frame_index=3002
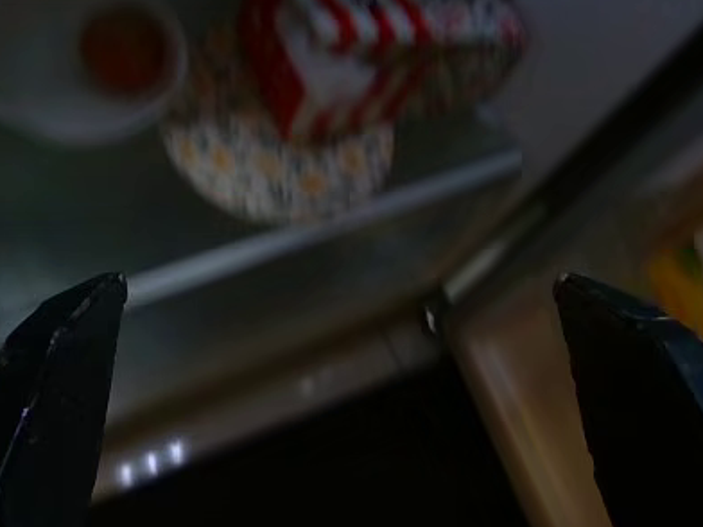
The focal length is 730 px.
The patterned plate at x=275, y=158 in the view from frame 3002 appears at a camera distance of 54.3 cm.
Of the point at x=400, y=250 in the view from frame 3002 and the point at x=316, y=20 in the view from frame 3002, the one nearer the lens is the point at x=316, y=20 in the view from frame 3002.
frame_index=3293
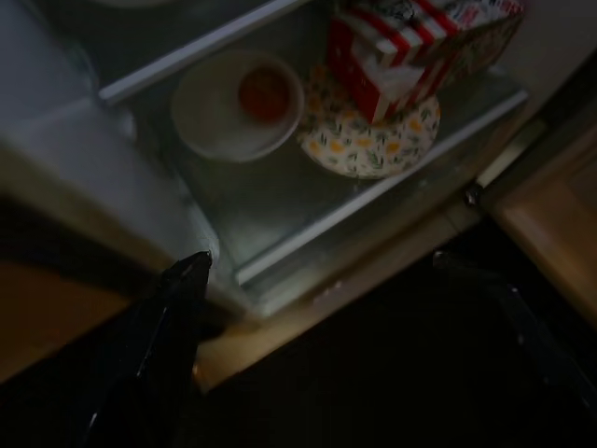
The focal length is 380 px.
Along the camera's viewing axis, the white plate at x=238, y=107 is 45.7 cm out.
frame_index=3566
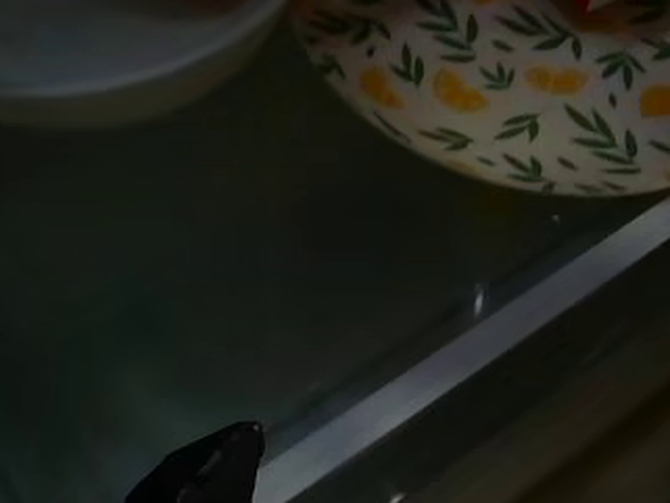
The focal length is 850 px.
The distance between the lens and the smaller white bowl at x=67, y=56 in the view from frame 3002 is 49.8 cm.
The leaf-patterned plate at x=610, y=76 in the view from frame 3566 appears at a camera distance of 28.2 cm.
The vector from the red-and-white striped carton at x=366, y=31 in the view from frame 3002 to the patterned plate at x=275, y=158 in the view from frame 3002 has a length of 12.0 cm.
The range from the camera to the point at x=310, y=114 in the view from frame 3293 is 47.9 cm.
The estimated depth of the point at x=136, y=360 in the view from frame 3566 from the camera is 24.3 cm.
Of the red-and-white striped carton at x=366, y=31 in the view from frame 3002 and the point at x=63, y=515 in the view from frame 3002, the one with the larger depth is the red-and-white striped carton at x=366, y=31 in the view from frame 3002.
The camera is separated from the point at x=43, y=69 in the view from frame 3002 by 49.0 cm.
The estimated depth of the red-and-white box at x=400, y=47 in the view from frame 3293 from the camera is 37.5 cm.
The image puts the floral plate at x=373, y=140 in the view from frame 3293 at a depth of 46.6 cm.
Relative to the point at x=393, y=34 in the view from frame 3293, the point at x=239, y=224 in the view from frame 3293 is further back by 6.5 cm.
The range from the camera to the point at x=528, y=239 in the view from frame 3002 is 66.2 cm.
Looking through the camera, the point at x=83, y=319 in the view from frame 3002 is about 8.9 cm away.
